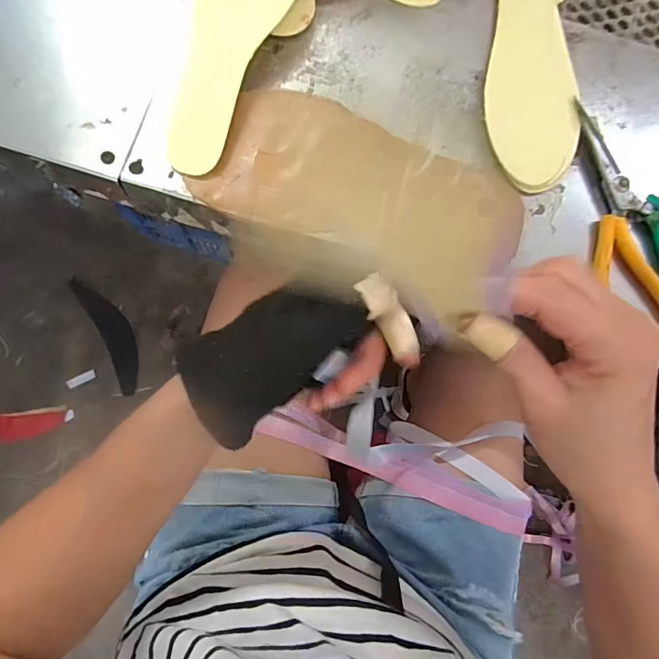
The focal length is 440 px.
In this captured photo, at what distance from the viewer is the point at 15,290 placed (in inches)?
39.35

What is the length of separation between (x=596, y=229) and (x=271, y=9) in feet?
0.939

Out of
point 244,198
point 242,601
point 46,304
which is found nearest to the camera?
point 242,601

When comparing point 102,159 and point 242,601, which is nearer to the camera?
point 242,601

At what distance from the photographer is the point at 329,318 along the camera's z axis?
0.211 metres

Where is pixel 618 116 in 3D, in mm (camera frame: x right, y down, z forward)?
(226, -164, 369)

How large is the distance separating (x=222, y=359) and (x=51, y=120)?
26.4 centimetres

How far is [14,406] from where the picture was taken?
1007 mm

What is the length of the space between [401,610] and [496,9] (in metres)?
0.465

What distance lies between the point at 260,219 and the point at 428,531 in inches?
12.18

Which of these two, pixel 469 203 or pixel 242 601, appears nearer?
pixel 242 601

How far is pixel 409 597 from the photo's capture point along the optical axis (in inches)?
14.00

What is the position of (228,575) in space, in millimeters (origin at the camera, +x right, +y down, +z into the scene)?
(-79, 193, 327)

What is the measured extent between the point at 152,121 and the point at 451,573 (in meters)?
0.439

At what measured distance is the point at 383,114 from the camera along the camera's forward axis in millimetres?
355

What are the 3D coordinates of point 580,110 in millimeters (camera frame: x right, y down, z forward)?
(188, -161, 353)

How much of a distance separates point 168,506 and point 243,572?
12.0 centimetres

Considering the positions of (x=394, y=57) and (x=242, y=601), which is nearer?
(x=242, y=601)

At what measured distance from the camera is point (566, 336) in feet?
0.638

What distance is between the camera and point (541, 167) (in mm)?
346

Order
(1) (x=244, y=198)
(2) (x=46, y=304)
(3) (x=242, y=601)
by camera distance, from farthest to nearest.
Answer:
1. (2) (x=46, y=304)
2. (1) (x=244, y=198)
3. (3) (x=242, y=601)

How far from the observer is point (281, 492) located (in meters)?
0.399

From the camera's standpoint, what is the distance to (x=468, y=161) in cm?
34.7
